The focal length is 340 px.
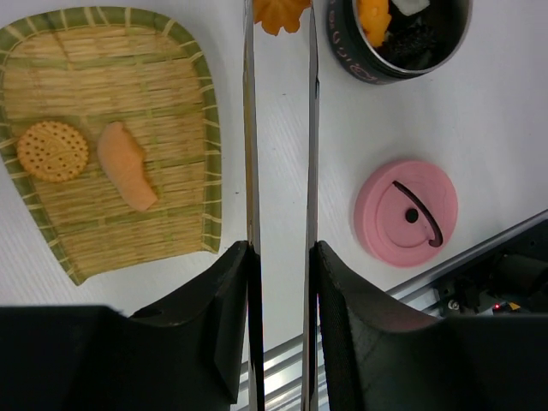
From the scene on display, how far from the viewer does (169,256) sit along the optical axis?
30.2cm

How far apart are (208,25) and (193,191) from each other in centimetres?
15.2

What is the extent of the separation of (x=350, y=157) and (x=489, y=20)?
0.742 feet

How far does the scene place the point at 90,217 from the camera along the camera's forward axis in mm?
284

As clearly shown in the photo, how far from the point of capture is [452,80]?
0.375 m

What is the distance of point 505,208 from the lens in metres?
0.425

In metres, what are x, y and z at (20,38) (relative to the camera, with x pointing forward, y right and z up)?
(0.243, -0.189, 0.123)

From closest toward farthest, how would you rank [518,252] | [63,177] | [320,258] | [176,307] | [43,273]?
1. [176,307]
2. [320,258]
3. [63,177]
4. [43,273]
5. [518,252]

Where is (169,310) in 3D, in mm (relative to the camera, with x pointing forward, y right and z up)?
(75, -25, -23)

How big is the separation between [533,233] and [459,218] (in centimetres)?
11.8

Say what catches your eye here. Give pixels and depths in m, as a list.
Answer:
- yellow woven tray (184, 111): 0.292 m
- lunch box (401, 41): 0.311 m
- round biscuit (52, 151): 0.261 m

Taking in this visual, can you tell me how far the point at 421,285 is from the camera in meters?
0.412

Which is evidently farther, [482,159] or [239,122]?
[482,159]

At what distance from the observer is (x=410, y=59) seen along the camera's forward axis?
1.036ft

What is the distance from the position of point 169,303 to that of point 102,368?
0.045 metres

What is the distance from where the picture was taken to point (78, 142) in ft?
0.901

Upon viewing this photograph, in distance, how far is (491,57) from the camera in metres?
0.382

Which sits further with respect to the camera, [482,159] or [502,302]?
[502,302]
